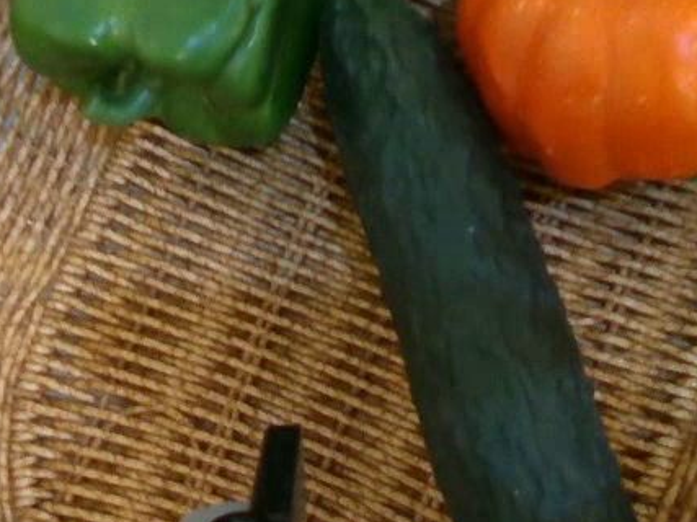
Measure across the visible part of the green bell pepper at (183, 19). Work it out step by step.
Real span ≈ 7.9 cm
Edge pixels: (10, 19), (319, 19)
Apparent span = 319 − 10 = 309 px
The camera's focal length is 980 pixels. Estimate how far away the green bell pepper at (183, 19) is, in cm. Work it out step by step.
Depth = focal length × real span / apparent span = 980 × 7.9 / 309 = 25.1 cm
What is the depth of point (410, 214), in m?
0.236
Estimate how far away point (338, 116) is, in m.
0.261
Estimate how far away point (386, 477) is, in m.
0.270
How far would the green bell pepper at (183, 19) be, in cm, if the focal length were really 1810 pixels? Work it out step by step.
Depth = focal length × real span / apparent span = 1810 × 7.9 / 309 = 46.3 cm
